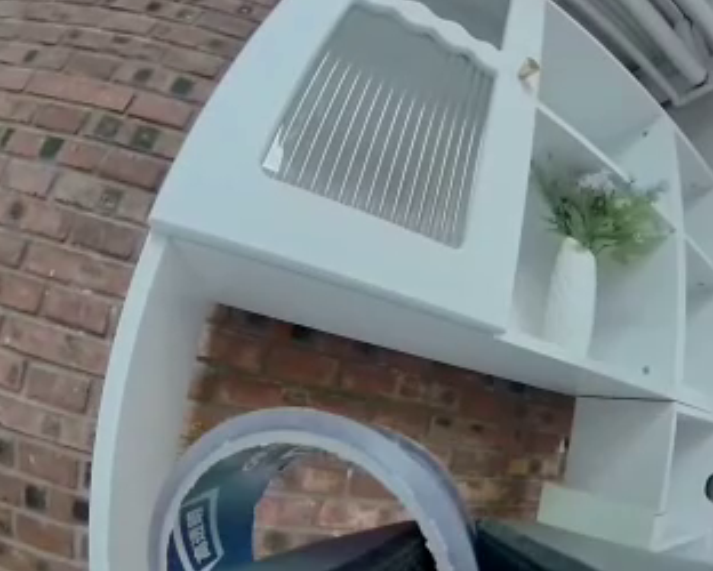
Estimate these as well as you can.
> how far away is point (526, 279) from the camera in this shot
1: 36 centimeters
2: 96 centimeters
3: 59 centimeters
3
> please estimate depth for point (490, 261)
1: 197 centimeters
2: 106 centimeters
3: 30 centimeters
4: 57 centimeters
3
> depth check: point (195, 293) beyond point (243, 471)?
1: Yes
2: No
1
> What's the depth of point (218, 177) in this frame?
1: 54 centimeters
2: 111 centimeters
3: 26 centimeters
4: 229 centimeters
3
